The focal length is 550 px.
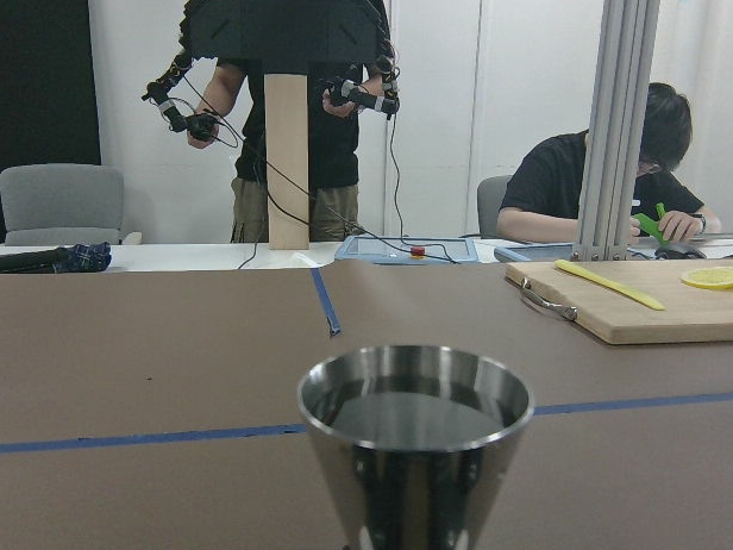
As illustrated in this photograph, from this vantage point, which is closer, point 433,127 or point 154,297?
point 154,297

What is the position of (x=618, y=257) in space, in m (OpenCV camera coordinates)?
(0.345, -0.024, 0.761)

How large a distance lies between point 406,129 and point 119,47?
128.3cm

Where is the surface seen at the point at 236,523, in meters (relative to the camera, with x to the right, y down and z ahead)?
(-0.060, 0.114, 0.253)

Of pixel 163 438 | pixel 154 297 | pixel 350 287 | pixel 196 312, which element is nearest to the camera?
pixel 163 438

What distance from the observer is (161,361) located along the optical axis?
428mm

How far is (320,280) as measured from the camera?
67.0 cm

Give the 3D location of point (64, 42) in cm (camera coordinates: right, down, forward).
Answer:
(-119.1, -91.9, 218.1)

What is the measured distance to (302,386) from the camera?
188 millimetres

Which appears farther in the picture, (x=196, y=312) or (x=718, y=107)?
(x=718, y=107)

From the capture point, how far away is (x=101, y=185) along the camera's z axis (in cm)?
218.0

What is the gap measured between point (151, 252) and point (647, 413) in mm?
1145

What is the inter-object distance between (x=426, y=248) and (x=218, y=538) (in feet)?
3.325

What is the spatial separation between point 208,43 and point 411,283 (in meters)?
0.831

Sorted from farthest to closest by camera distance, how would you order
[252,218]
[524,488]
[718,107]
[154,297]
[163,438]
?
[718,107]
[252,218]
[154,297]
[163,438]
[524,488]

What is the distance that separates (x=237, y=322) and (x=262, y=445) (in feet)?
0.719

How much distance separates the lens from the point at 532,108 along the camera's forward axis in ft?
8.870

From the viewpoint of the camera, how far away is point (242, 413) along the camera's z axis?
35.3 cm

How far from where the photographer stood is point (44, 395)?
370mm

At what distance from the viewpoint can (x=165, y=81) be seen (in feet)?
4.461

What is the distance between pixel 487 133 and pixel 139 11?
1.624 metres

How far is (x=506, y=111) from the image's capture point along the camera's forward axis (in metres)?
2.679

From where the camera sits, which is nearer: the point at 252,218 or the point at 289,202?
the point at 289,202
